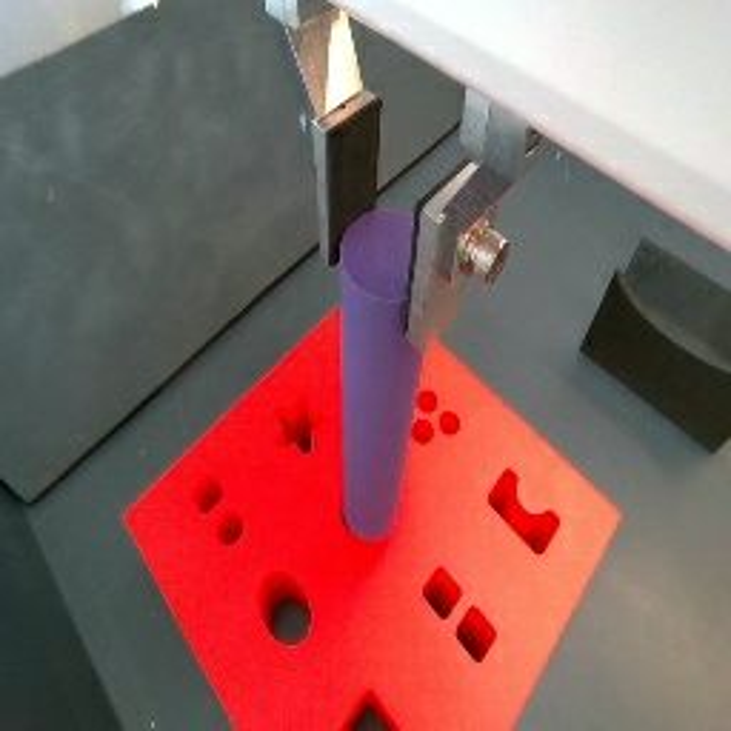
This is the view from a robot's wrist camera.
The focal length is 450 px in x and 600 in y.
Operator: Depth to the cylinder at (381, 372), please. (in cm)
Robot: approximately 17.1 cm
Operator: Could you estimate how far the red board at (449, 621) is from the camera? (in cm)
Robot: approximately 25.6 cm
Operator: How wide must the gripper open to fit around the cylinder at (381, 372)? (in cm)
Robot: approximately 3.0 cm
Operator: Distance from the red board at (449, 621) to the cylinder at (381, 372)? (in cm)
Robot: approximately 14.4 cm
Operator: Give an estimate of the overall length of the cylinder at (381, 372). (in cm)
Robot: approximately 15.6 cm
